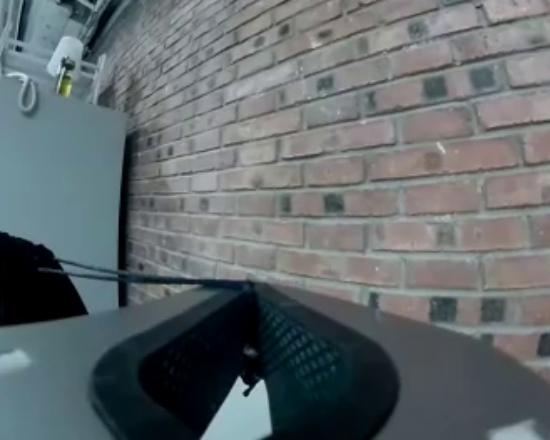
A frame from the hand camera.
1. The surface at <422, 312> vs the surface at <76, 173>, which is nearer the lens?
surface at <422, 312>
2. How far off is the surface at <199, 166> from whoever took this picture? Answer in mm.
668
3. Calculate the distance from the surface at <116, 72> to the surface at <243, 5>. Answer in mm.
1027
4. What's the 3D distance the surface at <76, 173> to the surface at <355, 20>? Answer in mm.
921
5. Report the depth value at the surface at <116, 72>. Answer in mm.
1113
